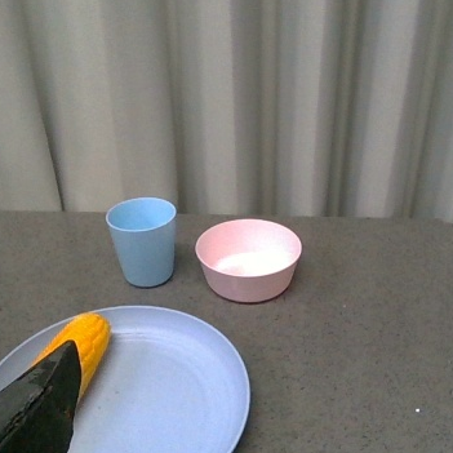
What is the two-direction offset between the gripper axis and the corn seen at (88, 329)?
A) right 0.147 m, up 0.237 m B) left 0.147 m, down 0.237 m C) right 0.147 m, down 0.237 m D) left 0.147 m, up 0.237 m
B
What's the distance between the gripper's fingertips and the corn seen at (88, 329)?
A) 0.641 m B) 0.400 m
B
